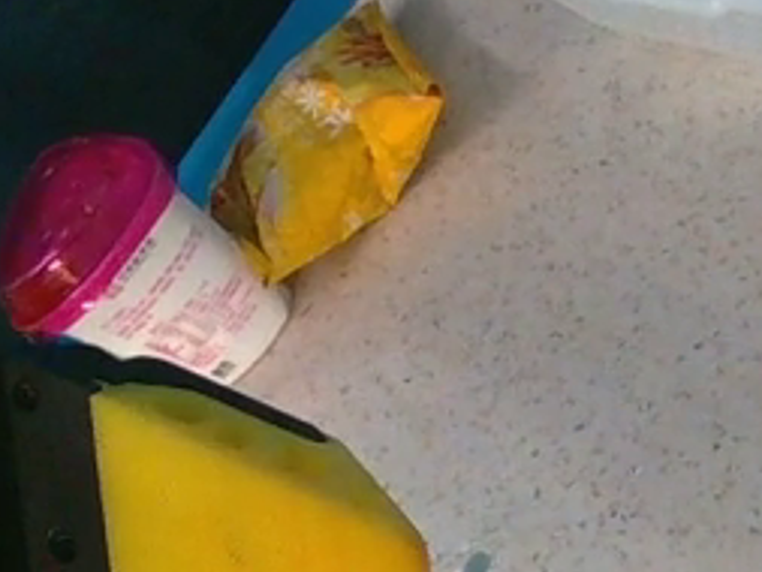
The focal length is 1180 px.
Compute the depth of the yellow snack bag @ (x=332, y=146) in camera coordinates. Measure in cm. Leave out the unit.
50.9
